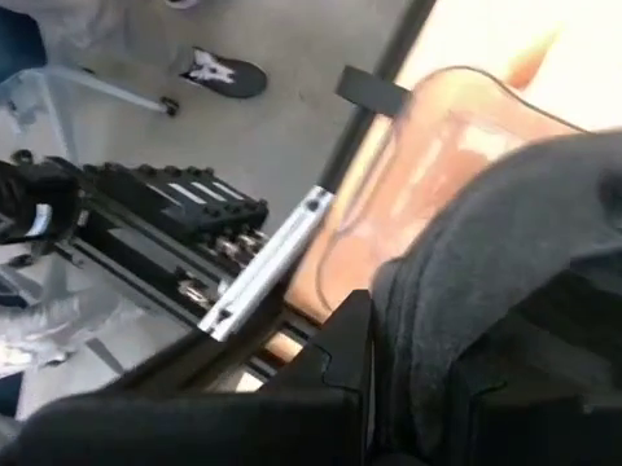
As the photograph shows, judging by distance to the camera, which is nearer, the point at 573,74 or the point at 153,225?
the point at 573,74

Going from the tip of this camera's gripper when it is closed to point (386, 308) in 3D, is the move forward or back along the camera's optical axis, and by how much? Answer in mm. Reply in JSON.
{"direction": "back", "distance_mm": 20}

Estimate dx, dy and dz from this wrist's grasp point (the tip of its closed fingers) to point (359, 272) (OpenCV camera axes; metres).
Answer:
(0.022, 0.014, 0.242)

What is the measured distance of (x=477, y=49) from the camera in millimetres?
300

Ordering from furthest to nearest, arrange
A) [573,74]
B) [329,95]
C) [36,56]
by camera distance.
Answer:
1. [329,95]
2. [36,56]
3. [573,74]

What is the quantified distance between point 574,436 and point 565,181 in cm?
8.9

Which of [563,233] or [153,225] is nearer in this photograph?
[563,233]

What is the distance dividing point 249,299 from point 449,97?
0.715ft

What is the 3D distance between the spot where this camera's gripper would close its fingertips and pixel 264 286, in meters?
0.238

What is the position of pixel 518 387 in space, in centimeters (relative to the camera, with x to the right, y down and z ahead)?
(2.9, 2.2, 5.6)

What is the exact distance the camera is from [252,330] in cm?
35.0

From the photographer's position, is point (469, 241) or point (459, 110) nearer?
point (469, 241)

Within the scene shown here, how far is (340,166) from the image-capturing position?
35.4 centimetres

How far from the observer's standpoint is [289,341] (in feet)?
1.205

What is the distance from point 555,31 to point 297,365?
0.323 m

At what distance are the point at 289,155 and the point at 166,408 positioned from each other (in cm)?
125.0

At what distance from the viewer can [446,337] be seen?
7.4 centimetres

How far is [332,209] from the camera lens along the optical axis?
0.355 meters

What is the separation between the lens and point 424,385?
0.247 feet

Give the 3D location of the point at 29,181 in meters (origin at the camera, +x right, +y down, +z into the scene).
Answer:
(-0.231, -0.042, 0.359)

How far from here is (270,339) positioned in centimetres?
36.3

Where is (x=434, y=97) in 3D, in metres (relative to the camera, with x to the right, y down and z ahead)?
(0.096, -0.105, 0.315)

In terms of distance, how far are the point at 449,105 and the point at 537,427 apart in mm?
308

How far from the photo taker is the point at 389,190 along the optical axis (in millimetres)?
331

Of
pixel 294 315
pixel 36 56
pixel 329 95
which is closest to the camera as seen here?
pixel 294 315

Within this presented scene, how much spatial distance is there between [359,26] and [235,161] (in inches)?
21.26

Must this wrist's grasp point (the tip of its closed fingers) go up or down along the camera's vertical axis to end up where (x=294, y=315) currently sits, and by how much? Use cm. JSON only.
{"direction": "down", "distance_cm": 5.5}
